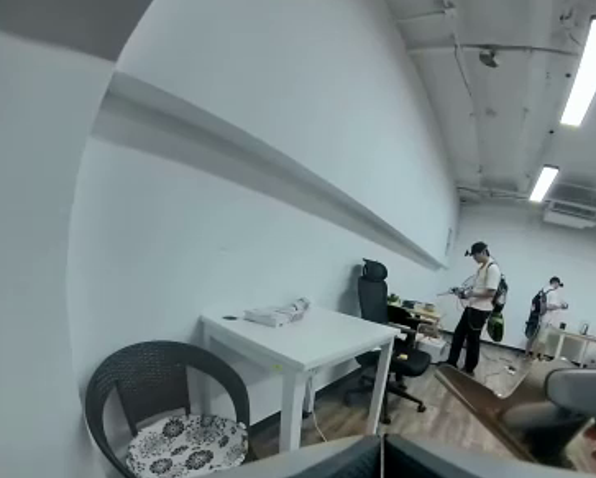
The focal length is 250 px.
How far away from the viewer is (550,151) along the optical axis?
2496 mm

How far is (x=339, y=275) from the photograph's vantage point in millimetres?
1863

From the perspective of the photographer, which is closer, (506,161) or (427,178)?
(427,178)

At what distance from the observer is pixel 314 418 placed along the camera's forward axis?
4.592ft

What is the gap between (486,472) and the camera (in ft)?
0.118

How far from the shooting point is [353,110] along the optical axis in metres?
1.518

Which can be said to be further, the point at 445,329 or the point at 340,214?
the point at 445,329

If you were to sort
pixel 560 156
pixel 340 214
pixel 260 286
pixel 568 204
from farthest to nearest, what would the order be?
pixel 568 204 → pixel 560 156 → pixel 340 214 → pixel 260 286

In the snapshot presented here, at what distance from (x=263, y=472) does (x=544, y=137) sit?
426.7cm

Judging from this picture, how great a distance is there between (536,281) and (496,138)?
2.973 meters

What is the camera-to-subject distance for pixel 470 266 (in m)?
4.325

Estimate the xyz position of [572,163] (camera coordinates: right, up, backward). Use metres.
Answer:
(3.919, 1.534, -2.394)

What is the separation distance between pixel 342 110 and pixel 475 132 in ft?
8.200

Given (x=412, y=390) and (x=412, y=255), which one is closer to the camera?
(x=412, y=390)

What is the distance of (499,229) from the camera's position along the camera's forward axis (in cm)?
414.0

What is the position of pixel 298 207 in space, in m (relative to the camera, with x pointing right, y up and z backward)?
(-0.002, 0.181, -1.508)

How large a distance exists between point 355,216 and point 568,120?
2.462 metres

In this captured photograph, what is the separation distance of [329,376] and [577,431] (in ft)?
6.517

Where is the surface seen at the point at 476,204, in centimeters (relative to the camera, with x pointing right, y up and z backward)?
(378.0, 97.5, -460.2)

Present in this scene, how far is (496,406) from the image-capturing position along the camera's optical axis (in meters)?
0.109

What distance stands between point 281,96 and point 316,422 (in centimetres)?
181.3

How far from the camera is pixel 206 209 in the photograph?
3.611 feet

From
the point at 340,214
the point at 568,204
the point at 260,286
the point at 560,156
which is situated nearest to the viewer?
the point at 260,286
